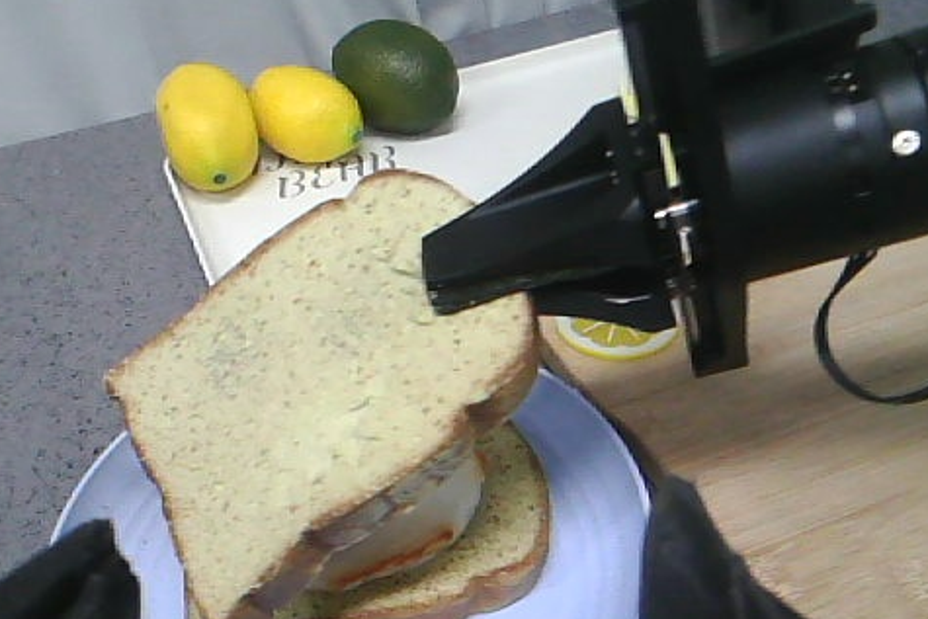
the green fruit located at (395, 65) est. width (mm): 63
